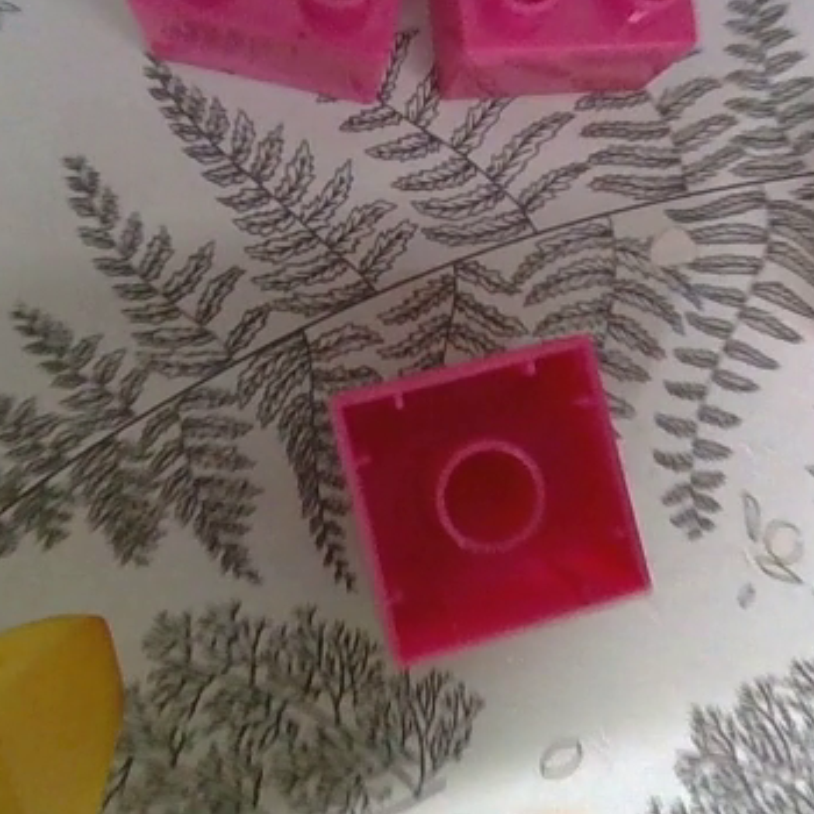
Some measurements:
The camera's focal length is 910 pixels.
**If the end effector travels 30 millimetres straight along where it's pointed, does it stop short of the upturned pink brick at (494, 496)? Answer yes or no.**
No

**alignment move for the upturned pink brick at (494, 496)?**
Right: 3 millimetres, up: 6 millimetres

